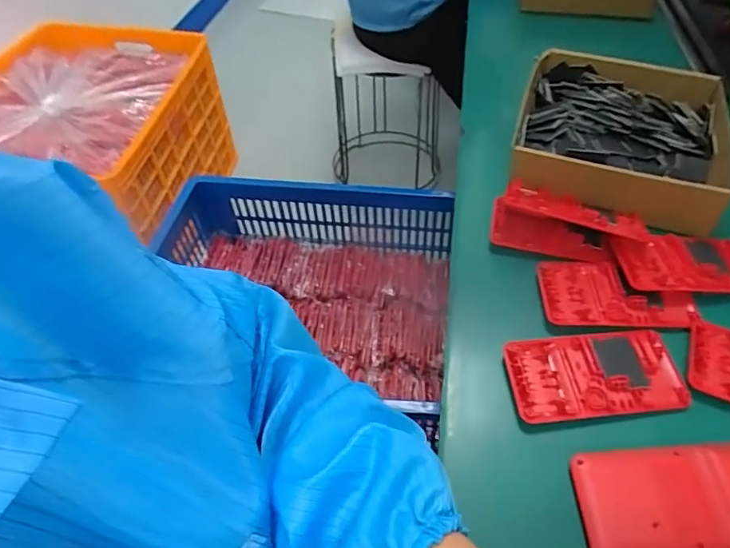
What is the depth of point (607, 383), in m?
0.336
